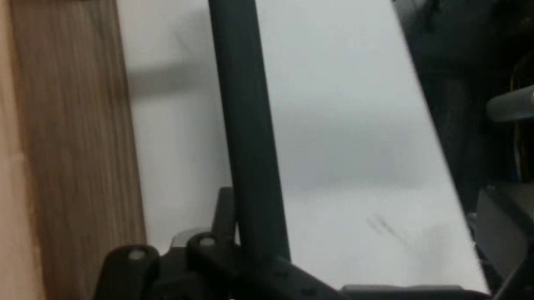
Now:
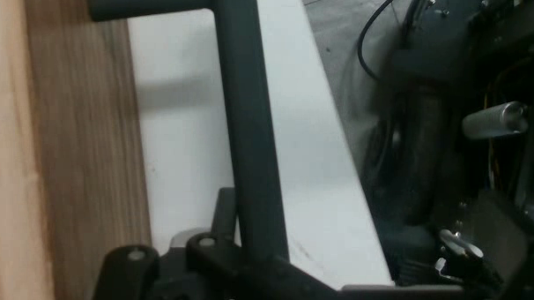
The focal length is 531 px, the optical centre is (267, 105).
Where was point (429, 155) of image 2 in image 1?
[454, 138]
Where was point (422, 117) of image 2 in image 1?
[447, 100]
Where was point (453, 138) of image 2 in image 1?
[477, 121]
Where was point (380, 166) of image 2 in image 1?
hidden
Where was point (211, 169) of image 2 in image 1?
[289, 141]
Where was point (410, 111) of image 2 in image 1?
[434, 94]
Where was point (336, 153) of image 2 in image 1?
[418, 124]
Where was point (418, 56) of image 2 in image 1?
[442, 38]
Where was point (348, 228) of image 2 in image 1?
[432, 201]
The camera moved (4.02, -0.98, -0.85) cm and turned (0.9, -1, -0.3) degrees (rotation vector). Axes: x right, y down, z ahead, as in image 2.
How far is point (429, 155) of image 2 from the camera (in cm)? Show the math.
Match in image 1: (454, 138)
Lens distortion: small
Without the rotation = (454, 138) rotated by (-0.9, 1, 0.3) degrees = (464, 148)
Disparity in x = 464 - 429 = 35 px
Pixels from centre = 464 - 267 = 197 px
Depth = (focal length * move right - pixels from centre * move ahead) / disparity = (531 * 4.02 - 197 * (-0.85)) / 35 = (2134.62 - (-167.45)) / 35 = 2302.07 / 35 = 65.8 cm
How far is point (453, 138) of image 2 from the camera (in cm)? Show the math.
Match in image 1: (477, 121)
Lens distortion: small
Without the rotation = (477, 121) rotated by (-0.9, 1, 0.3) degrees = (488, 131)
Disparity in x = 488 - 453 = 35 px
Pixels from centre = 488 - 267 = 221 px
Depth = (focal length * move right - pixels from centre * move ahead) / disparity = (531 * 4.02 - 221 * (-0.85)) / 35 = (2134.62 - (-187.85)) / 35 = 2322.47 / 35 = 66.4 cm
